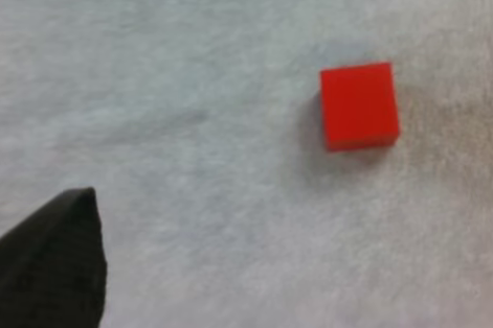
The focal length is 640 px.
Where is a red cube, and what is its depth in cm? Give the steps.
Pixel: (358, 92)
Endpoints: (323, 110), (395, 103)
Size in the image = sqrt((395 - 323)**2 + (110 - 103)**2) = 72 px
Actual size ~ 3.8 cm
Depth = focal length * actual size / size in the image = 640 * 3.8 / 72 = 33.8 cm
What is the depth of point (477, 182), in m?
0.363
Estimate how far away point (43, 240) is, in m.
0.086
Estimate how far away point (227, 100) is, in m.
0.384
